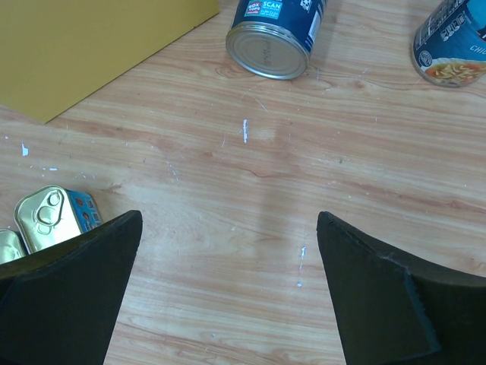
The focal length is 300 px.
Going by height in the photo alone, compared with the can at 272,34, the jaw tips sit lower.
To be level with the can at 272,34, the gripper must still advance 17.7cm.
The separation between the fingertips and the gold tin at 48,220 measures 21.4cm.
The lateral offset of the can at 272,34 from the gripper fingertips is 3.3cm right.
